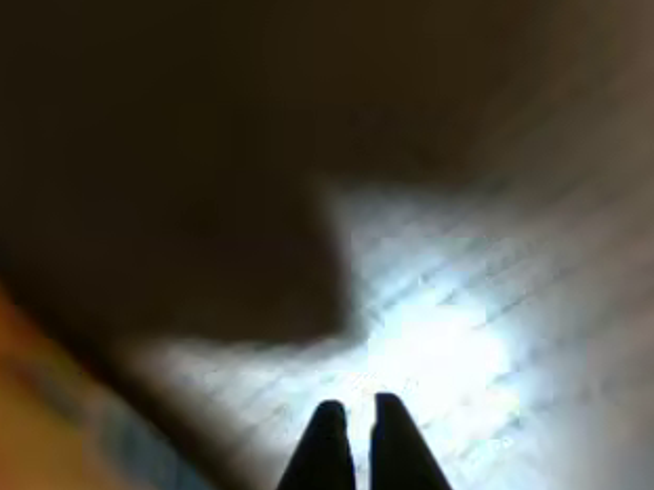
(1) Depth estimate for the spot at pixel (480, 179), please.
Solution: Seen from the camera, the spot at pixel (480, 179) lies at a depth of 9.9 centimeters.
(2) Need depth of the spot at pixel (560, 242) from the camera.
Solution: The spot at pixel (560, 242) appears at a camera distance of 10.3 centimeters.
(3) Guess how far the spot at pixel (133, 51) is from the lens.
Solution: The z-distance from the camera to the spot at pixel (133, 51) is 8.8 centimeters.
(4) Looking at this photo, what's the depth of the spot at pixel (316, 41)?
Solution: The estimated depth of the spot at pixel (316, 41) from the camera is 8.9 centimeters.
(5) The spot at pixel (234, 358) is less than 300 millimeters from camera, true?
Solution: yes
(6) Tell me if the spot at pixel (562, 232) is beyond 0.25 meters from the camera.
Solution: no
